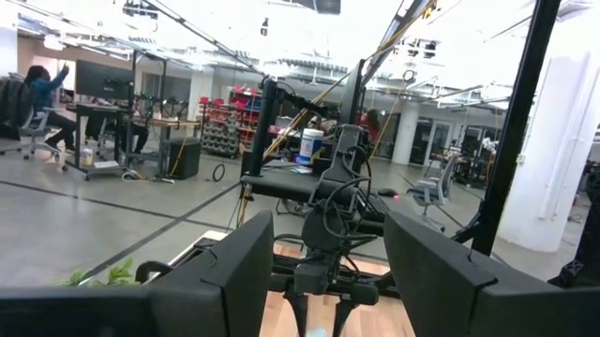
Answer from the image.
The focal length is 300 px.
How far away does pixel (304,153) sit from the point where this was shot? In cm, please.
Around 167.4 centimeters.
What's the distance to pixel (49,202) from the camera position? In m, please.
3.041 meters, roughly.
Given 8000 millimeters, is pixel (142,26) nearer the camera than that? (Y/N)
Y
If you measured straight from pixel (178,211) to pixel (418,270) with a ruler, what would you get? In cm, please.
That's roughly 356.9 centimeters.
